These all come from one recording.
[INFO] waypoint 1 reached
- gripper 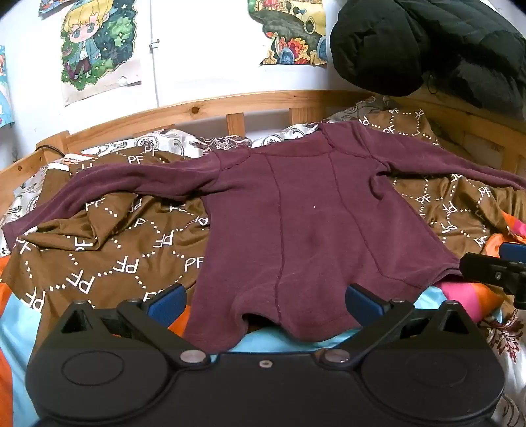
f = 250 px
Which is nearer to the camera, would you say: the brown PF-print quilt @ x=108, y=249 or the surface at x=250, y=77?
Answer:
brown PF-print quilt @ x=108, y=249
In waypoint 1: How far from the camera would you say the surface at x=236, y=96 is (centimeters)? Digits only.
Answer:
60
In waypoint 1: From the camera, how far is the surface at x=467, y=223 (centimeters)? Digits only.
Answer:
32
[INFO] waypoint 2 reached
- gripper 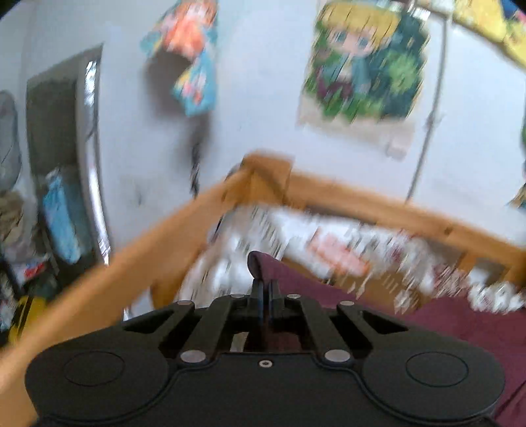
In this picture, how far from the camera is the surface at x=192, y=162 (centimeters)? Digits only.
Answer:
65
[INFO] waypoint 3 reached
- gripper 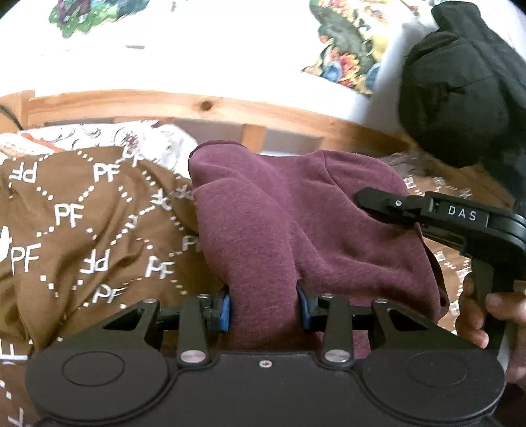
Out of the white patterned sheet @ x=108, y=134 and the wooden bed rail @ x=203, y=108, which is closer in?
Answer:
white patterned sheet
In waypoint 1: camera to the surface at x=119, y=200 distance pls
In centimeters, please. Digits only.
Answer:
33
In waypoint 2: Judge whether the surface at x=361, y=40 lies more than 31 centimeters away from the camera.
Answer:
yes
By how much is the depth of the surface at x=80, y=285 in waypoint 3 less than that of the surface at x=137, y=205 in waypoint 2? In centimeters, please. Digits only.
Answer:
61
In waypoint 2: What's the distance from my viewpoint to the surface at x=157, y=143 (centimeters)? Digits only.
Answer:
65
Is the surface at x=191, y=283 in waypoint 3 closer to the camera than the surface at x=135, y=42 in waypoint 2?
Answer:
yes
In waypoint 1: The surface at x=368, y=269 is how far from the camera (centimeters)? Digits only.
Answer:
28
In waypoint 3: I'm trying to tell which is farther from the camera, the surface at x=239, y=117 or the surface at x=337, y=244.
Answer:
surface at x=239, y=117
